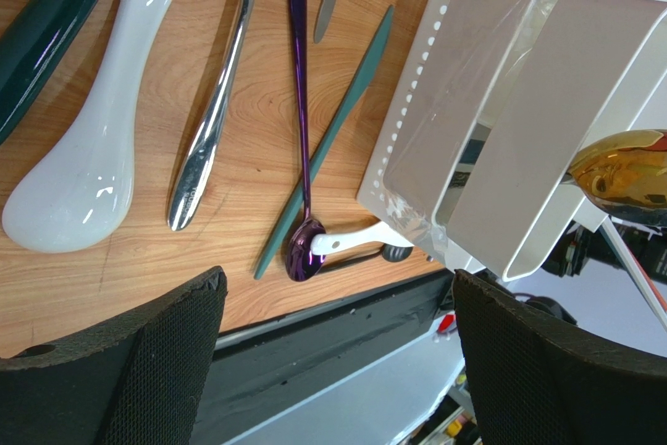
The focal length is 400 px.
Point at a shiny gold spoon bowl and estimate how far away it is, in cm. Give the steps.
Pixel: (653, 172)
Edge pixels: (648, 130), (648, 225)
Size in the image = 225 - 130 = 95 px
True size ≈ 3.6 cm
Distance = focal length × true size / size in the image = 400 × 3.6 / 95 = 15.2 cm
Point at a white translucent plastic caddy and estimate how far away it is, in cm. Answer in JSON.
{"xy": [458, 112], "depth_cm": 20.0}
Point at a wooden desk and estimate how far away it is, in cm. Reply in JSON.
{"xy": [50, 278], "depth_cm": 18.3}
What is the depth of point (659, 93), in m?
0.268
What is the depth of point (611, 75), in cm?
14.8
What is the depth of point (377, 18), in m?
0.231
